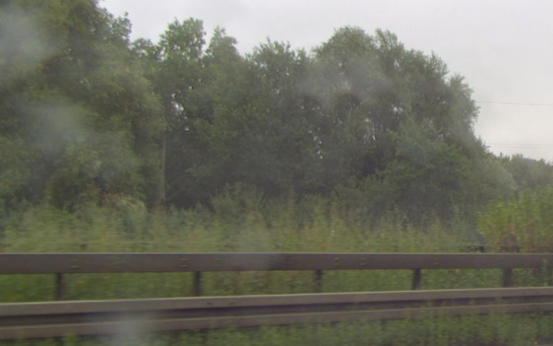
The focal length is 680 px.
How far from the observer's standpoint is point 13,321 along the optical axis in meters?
6.22

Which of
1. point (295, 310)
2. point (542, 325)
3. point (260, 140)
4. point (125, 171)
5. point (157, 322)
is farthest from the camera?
point (260, 140)

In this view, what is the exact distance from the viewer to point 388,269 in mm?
8477

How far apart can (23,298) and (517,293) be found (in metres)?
5.59

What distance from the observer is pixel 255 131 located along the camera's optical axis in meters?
36.8

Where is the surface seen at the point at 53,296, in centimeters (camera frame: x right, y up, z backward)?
(-193, -106, -639)

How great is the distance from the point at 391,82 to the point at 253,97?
382 inches

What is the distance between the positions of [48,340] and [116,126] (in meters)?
28.6

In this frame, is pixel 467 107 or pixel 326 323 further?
pixel 467 107

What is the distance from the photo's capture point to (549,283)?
8442 mm

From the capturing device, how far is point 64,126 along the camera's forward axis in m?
32.5

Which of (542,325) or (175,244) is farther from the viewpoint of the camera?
(542,325)

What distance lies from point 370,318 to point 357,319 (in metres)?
0.16

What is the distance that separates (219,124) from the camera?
37.8 metres

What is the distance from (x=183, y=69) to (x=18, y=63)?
21758 mm

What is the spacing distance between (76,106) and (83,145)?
2.15m

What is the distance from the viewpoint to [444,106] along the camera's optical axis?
145ft

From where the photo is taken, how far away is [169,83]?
52697 mm

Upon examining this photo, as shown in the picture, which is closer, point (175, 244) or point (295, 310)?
point (295, 310)

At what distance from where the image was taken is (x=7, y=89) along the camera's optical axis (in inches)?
1309

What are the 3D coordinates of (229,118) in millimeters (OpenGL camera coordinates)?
(-2383, 2780, -38073)

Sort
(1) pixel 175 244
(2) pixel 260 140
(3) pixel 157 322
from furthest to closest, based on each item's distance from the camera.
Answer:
(2) pixel 260 140 → (1) pixel 175 244 → (3) pixel 157 322

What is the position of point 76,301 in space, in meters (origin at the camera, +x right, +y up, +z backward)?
(-1.75, -1.11, -6.44)
